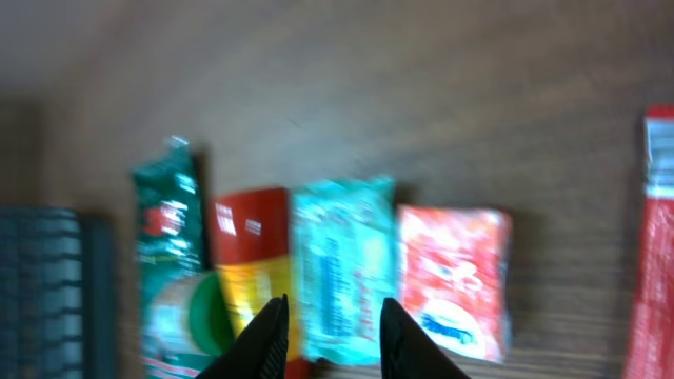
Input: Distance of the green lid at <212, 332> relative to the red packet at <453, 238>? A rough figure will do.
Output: ~7 inches
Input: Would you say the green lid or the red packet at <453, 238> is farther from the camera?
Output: the green lid
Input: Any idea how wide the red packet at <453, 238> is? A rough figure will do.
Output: ~2 inches
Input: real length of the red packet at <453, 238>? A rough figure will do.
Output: ~3 inches
